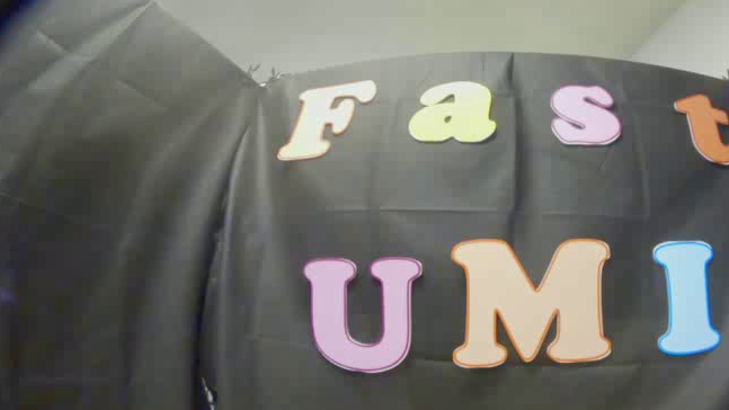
(1) How far is the spot at (x=325, y=162) from where the picture was taken, in metres? Number only.
Solution: 1.06
(2) Work out how far the spot at (x=378, y=243) is from the camera's viewpoint. Measure in metres. Number only.
Solution: 0.89
(3) What's the camera's distance to the spot at (x=536, y=19), in metres? Number only.
Solution: 1.70
(4) Estimate the distance from the camera to the spot at (x=260, y=55). Measure in metres. Number only.
Solution: 2.03
(5) distance from camera to the spot at (x=241, y=128), in metres? Number only.
Solution: 1.26
(6) What is the distance between the spot at (x=325, y=162) and the spot at (x=241, y=128), measured point to point, in metres? Number only.
Solution: 0.43
(7) Tell me how far into the scene the spot at (x=214, y=95) sits, measured from the camera. Measure in metres. Number only.
Solution: 1.23
(8) How far is the spot at (x=685, y=263) from me, looking through this camera, in metres? Number only.
Solution: 0.59
